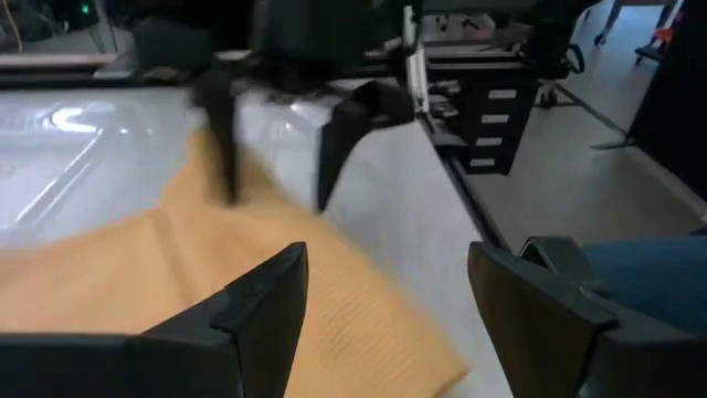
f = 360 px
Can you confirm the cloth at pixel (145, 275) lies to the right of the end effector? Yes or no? no
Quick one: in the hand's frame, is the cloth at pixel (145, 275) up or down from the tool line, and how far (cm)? 8 cm down
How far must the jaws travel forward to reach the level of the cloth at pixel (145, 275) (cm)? around 13 cm
